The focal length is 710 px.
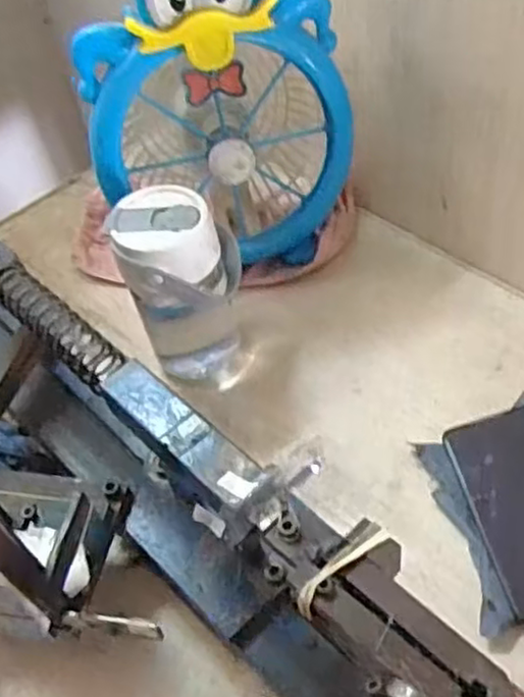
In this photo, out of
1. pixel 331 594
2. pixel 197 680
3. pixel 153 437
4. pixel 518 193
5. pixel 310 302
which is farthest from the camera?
pixel 310 302

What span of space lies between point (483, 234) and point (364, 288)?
0.123 meters

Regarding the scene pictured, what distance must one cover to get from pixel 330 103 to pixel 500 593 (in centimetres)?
42.3

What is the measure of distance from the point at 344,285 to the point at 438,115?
0.177 meters

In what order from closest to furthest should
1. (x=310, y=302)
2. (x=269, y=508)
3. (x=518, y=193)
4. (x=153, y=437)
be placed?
(x=269, y=508) → (x=153, y=437) → (x=518, y=193) → (x=310, y=302)

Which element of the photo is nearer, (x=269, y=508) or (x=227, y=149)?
(x=269, y=508)

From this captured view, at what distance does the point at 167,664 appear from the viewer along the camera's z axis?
1.574 ft

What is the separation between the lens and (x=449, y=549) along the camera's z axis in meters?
0.502

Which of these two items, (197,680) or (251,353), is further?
(251,353)

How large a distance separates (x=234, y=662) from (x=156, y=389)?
0.653 feet

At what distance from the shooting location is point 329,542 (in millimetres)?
351

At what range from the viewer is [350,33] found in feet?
2.139

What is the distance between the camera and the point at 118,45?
57.9 cm

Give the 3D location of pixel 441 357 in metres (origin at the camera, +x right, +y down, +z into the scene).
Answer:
(0.158, 0.008, 0.615)

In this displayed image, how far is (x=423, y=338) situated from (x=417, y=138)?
0.601ft

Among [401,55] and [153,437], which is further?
[401,55]

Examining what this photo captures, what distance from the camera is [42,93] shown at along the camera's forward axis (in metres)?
1.190

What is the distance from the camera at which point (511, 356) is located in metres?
0.615

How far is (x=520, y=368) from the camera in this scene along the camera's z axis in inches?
23.83

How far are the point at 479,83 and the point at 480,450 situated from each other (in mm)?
293

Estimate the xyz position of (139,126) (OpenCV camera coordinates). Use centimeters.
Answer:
(-12.2, -22.0, 73.1)

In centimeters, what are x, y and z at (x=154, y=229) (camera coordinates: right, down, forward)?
(-8.0, -8.9, 54.5)

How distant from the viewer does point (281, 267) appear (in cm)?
72.1
